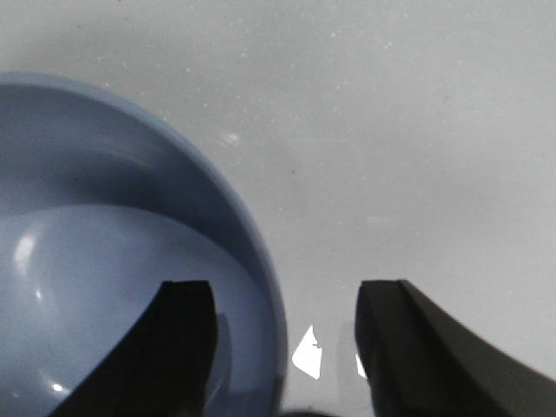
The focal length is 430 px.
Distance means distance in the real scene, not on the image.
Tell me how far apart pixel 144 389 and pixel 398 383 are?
0.046m

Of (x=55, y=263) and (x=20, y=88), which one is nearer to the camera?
(x=20, y=88)

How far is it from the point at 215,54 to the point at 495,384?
134mm

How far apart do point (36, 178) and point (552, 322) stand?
0.193 meters

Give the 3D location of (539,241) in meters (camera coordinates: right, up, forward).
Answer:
(0.096, -0.016, 0.158)

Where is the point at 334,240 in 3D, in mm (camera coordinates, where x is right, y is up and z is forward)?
(23, -16, 164)

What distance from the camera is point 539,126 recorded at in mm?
154

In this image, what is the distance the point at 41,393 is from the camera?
158 mm

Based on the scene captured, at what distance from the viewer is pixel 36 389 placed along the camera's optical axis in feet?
0.520

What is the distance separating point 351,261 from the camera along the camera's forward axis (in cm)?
16.4

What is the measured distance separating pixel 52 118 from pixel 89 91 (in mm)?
36

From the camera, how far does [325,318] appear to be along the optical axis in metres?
0.167

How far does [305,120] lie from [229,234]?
51 millimetres

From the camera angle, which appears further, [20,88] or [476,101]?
[476,101]

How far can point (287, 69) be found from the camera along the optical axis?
0.520 ft

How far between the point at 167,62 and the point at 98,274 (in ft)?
0.276

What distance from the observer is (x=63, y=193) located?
6.12 inches

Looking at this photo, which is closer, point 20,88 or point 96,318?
point 20,88

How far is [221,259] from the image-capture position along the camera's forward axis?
158mm

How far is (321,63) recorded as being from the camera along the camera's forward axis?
158 mm

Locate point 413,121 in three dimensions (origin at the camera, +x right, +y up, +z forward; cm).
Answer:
(5.1, 2.8, 15.8)
